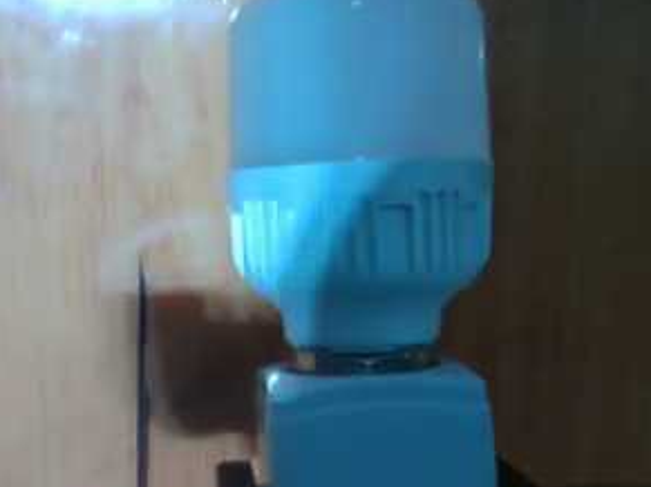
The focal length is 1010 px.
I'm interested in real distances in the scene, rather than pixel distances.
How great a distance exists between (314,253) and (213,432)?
0.396 ft

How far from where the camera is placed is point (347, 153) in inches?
5.60

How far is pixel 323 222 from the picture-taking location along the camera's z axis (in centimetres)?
14.3

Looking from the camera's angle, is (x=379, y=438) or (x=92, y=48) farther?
(x=92, y=48)

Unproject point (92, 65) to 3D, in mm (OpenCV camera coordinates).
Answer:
(-52, -40, 222)

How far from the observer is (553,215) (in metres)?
0.245

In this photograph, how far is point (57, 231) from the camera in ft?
0.762

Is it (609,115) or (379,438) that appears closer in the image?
(379,438)

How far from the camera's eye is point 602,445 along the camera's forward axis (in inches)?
10.43

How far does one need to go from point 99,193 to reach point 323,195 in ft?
0.336

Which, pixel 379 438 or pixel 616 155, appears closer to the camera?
pixel 379 438

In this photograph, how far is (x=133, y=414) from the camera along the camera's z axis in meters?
0.249

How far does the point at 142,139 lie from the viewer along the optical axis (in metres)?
0.228

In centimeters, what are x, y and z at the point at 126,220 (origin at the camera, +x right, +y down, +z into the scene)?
(-4.6, -0.6, 23.4)

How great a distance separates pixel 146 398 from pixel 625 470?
122mm

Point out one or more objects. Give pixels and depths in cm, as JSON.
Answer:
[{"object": "white boxy bulb holder", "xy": [379, 452], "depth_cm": 14.4}]

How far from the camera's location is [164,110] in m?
0.227

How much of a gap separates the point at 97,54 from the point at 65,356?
74 mm
